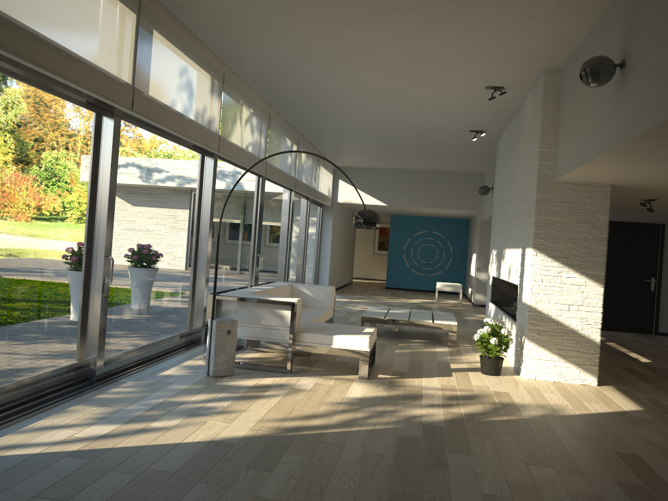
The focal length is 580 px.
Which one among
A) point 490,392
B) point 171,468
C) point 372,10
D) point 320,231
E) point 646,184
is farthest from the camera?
point 320,231

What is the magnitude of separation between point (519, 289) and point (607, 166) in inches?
79.1

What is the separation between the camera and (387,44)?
5299 millimetres

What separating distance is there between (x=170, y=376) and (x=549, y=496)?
3092mm

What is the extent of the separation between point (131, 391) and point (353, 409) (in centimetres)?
164

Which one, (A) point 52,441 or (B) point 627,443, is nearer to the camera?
(A) point 52,441

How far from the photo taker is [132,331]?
501cm

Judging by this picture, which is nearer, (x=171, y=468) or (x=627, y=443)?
(x=171, y=468)

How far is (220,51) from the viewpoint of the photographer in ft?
19.1

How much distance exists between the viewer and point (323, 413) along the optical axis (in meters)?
4.03

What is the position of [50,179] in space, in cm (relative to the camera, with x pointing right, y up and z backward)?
(-193, 44, -394)

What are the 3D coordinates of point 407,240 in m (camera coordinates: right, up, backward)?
(2.15, 0.08, -16.96)

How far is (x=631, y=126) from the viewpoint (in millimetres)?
3525

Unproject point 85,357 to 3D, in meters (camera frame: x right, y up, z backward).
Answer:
(-1.90, -0.87, -4.43)

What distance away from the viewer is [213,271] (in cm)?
660

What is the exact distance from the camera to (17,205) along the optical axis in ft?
11.9

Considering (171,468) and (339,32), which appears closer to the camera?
(171,468)

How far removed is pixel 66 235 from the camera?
415 centimetres

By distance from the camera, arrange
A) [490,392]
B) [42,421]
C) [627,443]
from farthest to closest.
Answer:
[490,392]
[627,443]
[42,421]

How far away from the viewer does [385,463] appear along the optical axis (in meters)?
3.18

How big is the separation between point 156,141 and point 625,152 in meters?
3.83

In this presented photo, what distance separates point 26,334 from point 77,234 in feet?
2.72

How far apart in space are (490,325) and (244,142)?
3.66 meters
